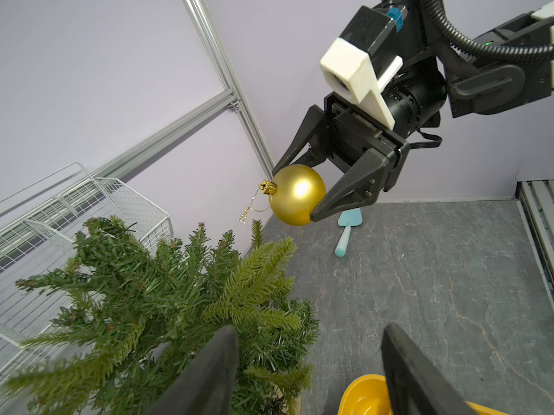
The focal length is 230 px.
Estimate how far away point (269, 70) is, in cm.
65.6
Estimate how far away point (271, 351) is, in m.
0.25
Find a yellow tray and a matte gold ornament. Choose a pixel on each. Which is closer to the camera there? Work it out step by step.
Yellow tray: pixel (365, 400), depth: about 35.1 cm
Matte gold ornament: pixel (296, 190), depth: about 20.8 cm
Comparison: 20.8 < 35.1
Closer to the camera: matte gold ornament
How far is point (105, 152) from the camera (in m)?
0.46
